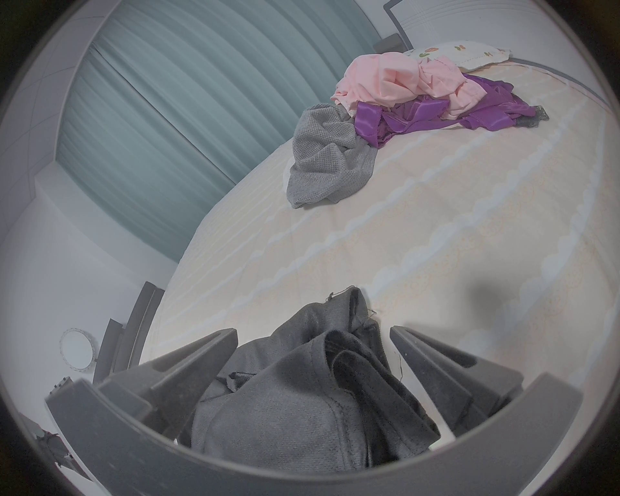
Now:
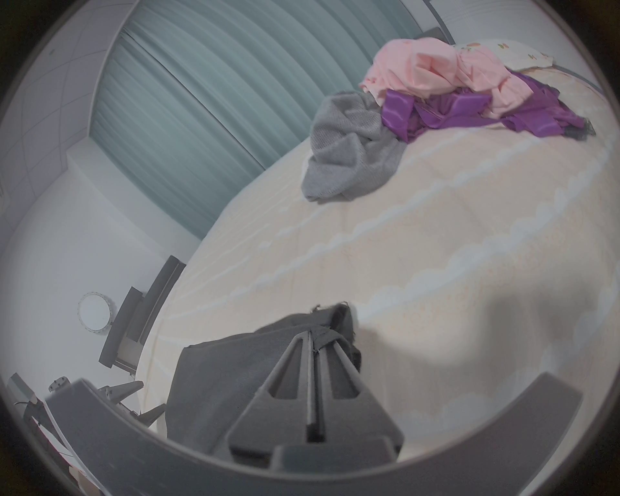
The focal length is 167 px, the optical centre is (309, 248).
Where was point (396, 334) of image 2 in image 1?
[402, 301]
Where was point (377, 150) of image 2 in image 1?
[354, 157]
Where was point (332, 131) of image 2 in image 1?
[313, 143]
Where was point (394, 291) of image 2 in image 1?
[392, 269]
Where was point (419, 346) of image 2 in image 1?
[423, 305]
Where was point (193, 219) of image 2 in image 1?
[166, 241]
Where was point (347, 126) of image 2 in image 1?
[326, 137]
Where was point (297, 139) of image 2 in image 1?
[265, 151]
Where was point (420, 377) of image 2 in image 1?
[431, 329]
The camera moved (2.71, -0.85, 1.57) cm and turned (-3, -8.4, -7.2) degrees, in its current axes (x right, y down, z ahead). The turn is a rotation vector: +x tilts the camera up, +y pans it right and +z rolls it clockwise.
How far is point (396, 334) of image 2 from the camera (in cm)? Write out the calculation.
Same point in image 1: (402, 301)
Lens distortion: too large to triangulate
Depth ≈ 8.6 cm
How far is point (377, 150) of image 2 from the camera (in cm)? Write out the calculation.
Same point in image 1: (354, 157)
Lens distortion: too large to triangulate
Depth ≈ 18.7 cm
